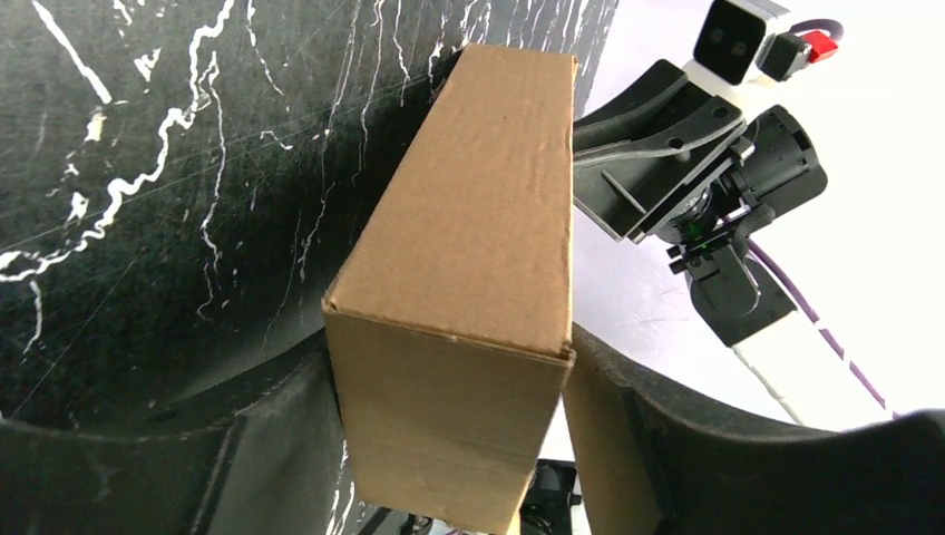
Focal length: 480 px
What distance separates the box at (447,303) from the camera? -> Around 9.8 cm.
How much left-right adjustment before the fingers are lined up with the box at (447,303)? -> Probably 0.1 cm left.
